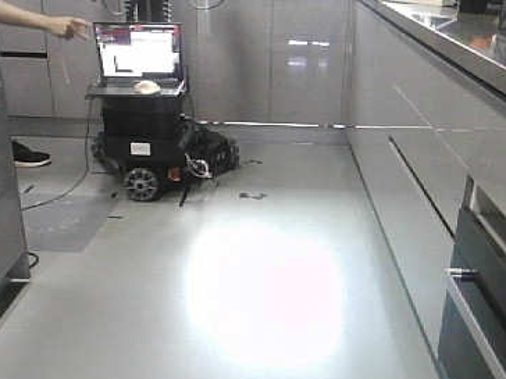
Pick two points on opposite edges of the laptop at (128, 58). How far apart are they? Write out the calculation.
Physical size: about 35.1 cm
Edges: (99, 58), (181, 58)
Size in pixels = 181 - 99 = 82 px
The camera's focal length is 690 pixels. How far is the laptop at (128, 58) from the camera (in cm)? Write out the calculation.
Depth = focal length * physical size / size in pixels = 690 * 35.1 / 82 = 295.4 cm
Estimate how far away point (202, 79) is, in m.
3.762
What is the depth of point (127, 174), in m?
3.006
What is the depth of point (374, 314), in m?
2.107
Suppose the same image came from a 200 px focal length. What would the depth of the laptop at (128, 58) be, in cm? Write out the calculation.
Depth = focal length * physical size / size in pixels = 200 * 35.1 / 82 = 85.6 cm
